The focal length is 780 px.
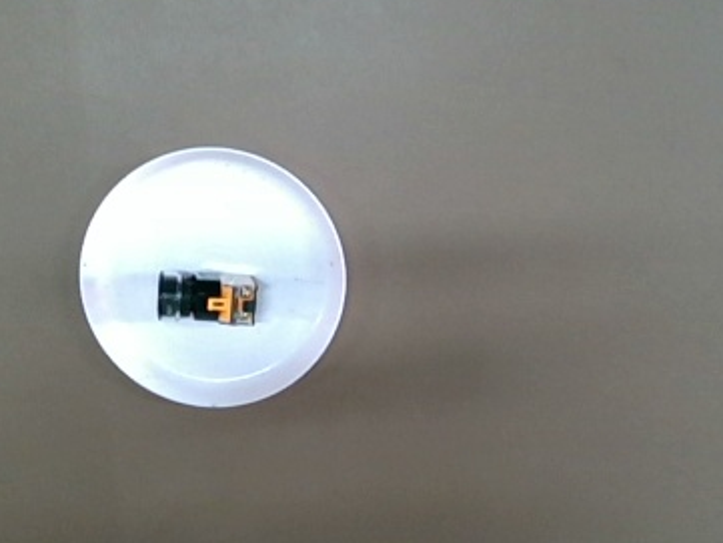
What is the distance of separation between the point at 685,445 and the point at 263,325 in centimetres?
34.0

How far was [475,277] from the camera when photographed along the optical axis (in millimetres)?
570

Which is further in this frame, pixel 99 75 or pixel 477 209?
pixel 477 209

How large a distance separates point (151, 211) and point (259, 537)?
0.27m

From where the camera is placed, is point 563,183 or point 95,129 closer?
point 95,129

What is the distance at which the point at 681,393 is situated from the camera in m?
0.60

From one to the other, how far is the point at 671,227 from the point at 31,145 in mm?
459

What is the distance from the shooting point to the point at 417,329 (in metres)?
0.57

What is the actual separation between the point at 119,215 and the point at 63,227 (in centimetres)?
4.4

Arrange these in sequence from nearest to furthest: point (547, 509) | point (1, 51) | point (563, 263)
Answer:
point (1, 51) → point (563, 263) → point (547, 509)

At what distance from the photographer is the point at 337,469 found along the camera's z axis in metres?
0.59

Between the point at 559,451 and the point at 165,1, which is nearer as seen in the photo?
the point at 165,1

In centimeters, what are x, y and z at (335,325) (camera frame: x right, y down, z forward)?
(-1.9, 3.9, 55.0)

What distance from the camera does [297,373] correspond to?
21.81 inches

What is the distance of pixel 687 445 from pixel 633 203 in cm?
19.7

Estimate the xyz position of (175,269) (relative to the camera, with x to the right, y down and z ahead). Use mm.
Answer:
(-133, -1, 548)

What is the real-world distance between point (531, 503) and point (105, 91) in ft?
1.45

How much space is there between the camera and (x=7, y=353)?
55.3 centimetres

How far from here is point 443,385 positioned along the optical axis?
0.58 meters

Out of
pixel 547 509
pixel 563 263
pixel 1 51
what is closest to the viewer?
pixel 1 51

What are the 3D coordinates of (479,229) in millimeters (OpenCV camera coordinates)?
(84, -30, 563)

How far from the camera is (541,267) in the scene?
1.878ft

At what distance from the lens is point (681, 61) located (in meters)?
0.55
